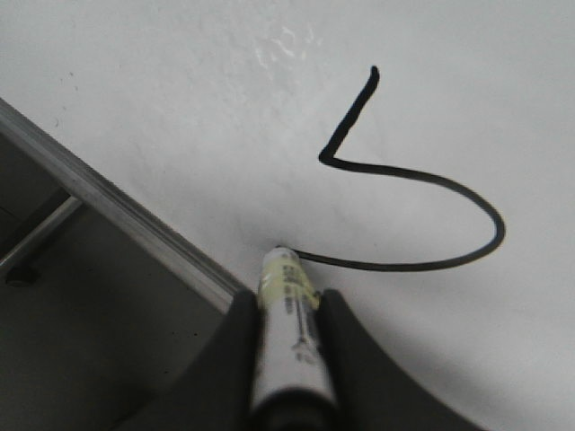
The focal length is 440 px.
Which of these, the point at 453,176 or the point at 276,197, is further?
the point at 276,197

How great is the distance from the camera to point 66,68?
9.26 inches

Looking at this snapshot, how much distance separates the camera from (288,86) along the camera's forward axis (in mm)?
175

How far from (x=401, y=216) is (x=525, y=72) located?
0.062 metres

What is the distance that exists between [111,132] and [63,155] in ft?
0.145

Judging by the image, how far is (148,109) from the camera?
213 millimetres

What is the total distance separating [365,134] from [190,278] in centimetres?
11.6

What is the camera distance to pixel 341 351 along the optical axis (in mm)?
84

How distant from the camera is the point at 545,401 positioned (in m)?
0.160

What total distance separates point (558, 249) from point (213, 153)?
0.140m

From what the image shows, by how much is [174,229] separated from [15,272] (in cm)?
118.1

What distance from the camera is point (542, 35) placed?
0.430 ft

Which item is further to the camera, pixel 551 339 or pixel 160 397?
pixel 551 339

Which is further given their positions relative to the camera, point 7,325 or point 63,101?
point 7,325

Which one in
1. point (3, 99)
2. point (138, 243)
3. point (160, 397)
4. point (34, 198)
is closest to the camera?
point (160, 397)

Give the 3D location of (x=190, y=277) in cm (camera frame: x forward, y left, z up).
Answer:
(22.2, 5.1, -3.6)

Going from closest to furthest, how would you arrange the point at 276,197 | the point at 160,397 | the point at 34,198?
1. the point at 160,397
2. the point at 276,197
3. the point at 34,198

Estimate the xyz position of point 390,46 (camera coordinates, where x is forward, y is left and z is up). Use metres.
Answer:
(0.153, -0.034, 0.055)

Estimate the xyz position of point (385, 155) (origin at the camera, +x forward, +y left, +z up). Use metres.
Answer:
(0.163, -0.035, 0.019)

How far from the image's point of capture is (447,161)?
15.3cm

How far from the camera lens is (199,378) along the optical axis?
0.246 ft

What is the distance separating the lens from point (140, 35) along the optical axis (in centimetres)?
20.5

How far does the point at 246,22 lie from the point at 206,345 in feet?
0.443
